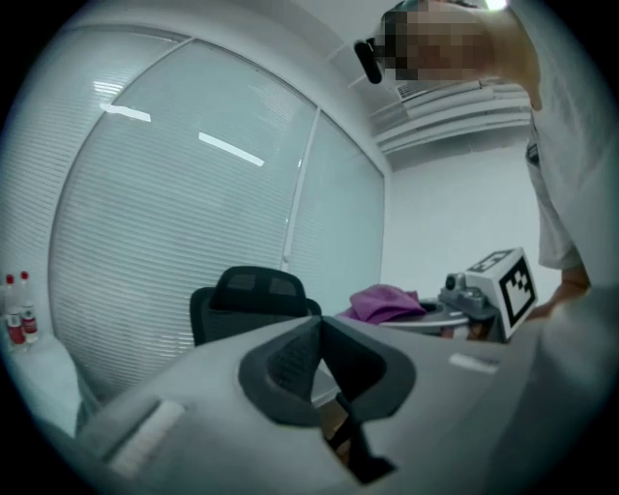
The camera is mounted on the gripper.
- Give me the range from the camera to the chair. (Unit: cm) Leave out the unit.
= 49.5
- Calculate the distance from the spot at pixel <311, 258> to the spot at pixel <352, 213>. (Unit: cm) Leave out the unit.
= 54.8
